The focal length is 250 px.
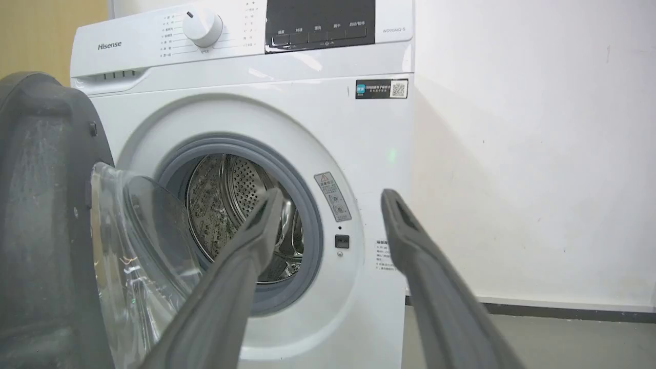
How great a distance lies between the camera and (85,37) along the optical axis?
0.426m

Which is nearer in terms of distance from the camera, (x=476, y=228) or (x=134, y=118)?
(x=134, y=118)

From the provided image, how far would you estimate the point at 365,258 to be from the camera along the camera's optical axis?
1.252 ft

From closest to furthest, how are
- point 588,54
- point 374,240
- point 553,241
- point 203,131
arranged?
1. point 374,240
2. point 203,131
3. point 588,54
4. point 553,241

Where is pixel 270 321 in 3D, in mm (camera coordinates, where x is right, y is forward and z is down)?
(-108, 475, 264)

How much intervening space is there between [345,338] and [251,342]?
0.199m

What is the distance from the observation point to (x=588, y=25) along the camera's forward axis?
2.013ft

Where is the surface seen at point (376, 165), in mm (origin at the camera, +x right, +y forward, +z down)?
(69, 347, -24)

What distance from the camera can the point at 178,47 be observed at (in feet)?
1.261

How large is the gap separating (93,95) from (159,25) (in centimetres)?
18.8

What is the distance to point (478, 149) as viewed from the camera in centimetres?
75.2

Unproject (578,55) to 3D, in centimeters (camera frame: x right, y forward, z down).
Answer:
(67.8, 63.4, -34.5)

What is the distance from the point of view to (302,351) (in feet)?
1.476

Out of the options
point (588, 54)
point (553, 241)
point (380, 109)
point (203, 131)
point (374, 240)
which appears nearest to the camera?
point (380, 109)

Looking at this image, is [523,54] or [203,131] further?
[523,54]

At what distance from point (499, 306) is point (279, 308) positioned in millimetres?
824

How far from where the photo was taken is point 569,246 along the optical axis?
0.765 m

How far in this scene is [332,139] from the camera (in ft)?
1.160

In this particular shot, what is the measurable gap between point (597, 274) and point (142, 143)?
131.2 cm

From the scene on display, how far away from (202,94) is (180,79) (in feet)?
0.156

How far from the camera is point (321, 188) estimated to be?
393 mm

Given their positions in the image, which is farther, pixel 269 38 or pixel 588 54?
pixel 588 54

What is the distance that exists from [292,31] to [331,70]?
0.079m
